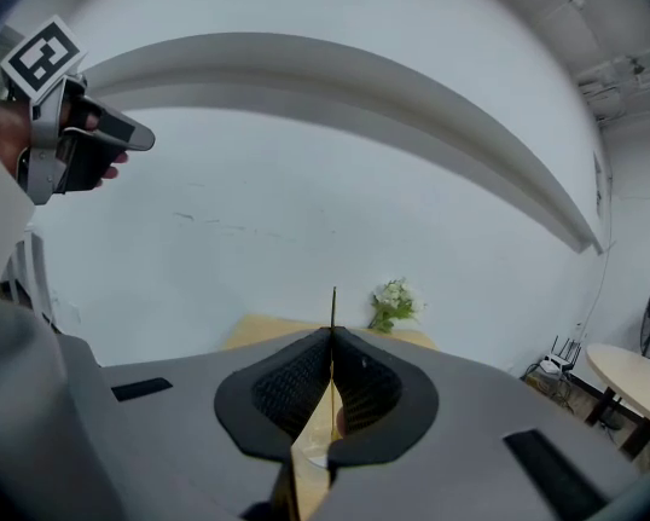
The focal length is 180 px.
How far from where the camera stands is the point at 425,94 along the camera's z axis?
35.5cm

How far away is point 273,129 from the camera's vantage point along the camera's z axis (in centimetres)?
43.5

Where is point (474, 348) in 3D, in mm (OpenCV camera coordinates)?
(738, 462, 730)

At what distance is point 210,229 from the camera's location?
1.577 feet

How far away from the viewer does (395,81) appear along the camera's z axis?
0.340m

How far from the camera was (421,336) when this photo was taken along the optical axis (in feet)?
2.001

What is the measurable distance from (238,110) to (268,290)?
0.554 metres

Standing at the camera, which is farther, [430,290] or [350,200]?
[430,290]

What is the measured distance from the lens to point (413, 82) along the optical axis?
0.324 m

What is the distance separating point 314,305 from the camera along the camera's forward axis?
1.854ft

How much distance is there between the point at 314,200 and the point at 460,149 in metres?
0.584

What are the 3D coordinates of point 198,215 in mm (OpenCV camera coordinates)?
(-376, -125, 468)

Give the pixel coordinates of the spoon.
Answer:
(332, 305)

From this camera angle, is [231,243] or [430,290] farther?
[430,290]

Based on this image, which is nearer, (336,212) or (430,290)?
(336,212)

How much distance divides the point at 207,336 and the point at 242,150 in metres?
0.612

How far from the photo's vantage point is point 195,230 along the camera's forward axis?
475 millimetres

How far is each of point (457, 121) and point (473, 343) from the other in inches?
37.89
